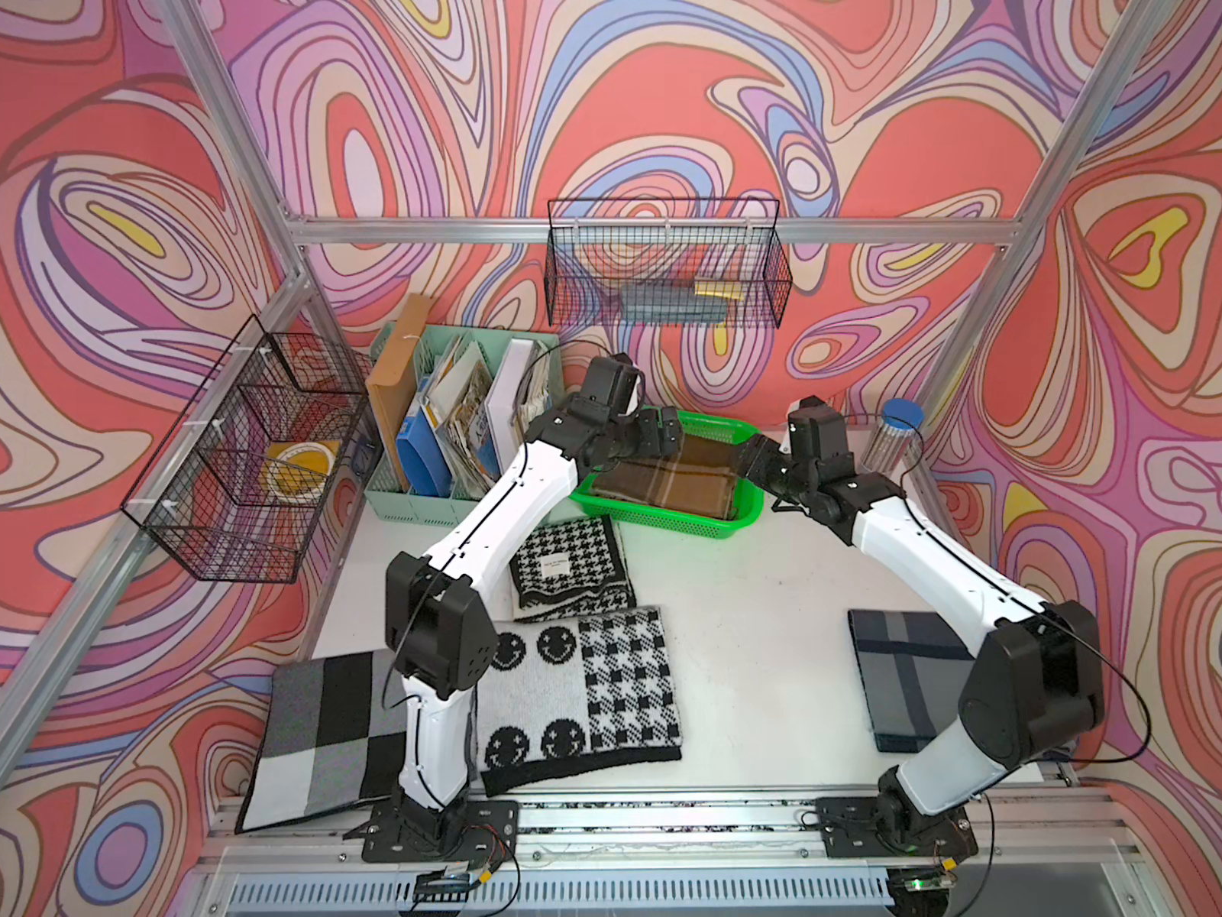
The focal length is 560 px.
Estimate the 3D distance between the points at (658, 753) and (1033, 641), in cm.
50.7
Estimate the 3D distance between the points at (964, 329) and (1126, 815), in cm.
79.3
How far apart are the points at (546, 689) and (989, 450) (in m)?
0.883
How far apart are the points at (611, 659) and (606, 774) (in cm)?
15.7
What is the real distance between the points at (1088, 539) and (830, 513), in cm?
46.7
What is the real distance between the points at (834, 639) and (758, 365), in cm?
55.1
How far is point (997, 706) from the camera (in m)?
0.460
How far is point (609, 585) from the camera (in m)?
0.915
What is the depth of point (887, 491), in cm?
62.1
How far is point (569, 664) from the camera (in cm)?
85.0
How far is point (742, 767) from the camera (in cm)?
81.8
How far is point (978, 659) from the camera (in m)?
0.466
